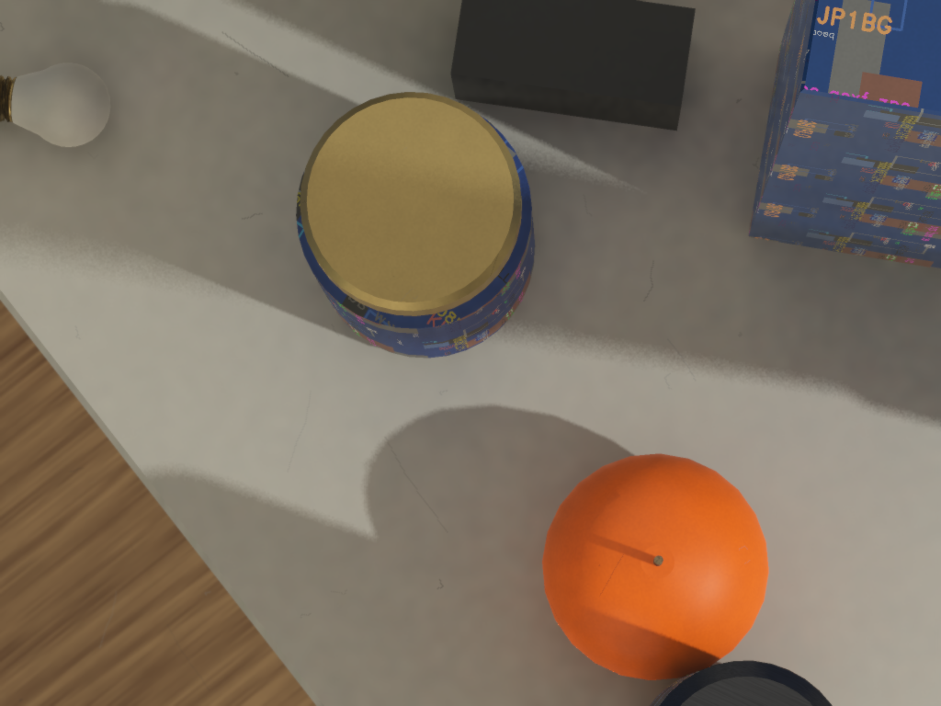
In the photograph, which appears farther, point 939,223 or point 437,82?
point 437,82

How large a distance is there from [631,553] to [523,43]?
15.2cm

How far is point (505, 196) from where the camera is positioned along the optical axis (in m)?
0.855

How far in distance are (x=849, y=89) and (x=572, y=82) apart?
0.647ft

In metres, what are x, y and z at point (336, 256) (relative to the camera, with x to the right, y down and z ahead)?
(-0.036, -0.026, 0.854)

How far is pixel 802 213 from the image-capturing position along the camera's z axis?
0.891 m

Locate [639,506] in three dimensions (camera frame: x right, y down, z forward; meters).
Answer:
(0.047, 0.043, 0.885)

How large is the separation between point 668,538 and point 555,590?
0.038m

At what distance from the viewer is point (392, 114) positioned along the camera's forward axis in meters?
0.858

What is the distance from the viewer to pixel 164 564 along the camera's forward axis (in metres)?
1.748

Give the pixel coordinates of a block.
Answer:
(575, 58)

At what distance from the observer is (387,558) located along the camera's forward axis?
94.1 cm

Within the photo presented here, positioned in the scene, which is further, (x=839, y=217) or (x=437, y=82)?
(x=437, y=82)

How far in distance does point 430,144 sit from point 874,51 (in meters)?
0.164

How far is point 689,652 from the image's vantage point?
888 millimetres

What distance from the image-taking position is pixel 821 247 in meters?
0.944

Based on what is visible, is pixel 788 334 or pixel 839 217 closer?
pixel 839 217

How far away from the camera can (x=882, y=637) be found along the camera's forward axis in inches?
36.78
